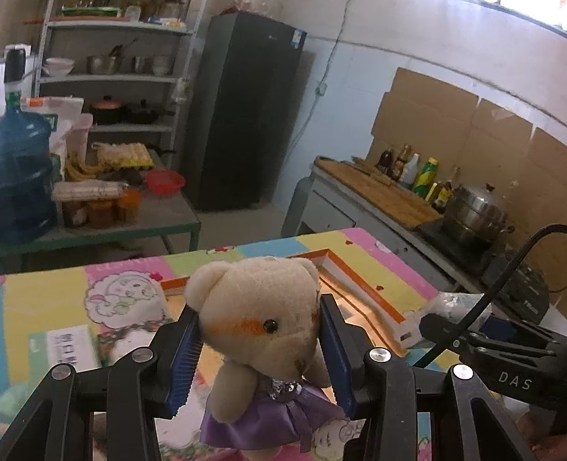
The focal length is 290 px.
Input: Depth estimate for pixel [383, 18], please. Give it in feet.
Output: 4.6ft
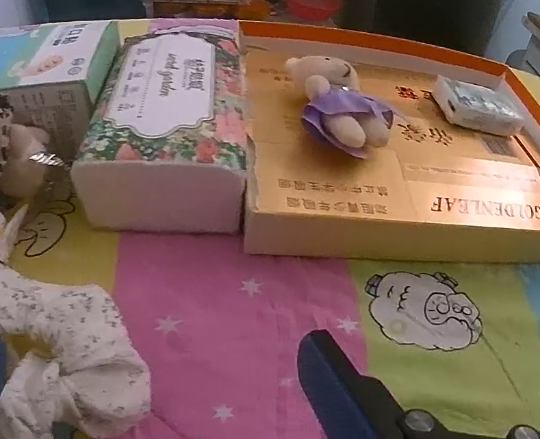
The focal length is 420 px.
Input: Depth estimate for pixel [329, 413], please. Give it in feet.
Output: 0.3ft
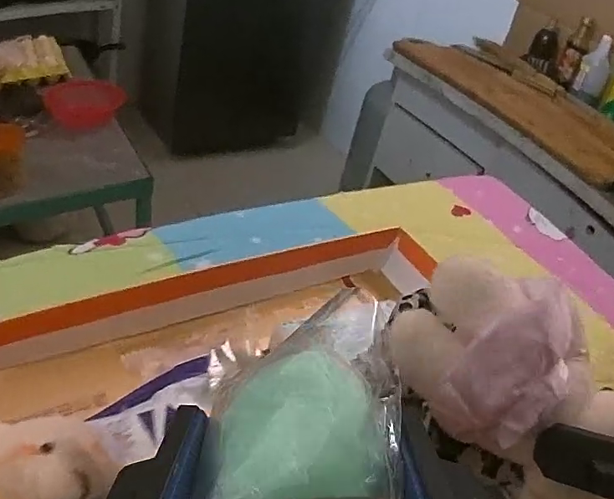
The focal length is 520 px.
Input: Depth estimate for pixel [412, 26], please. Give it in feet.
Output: 5.7ft
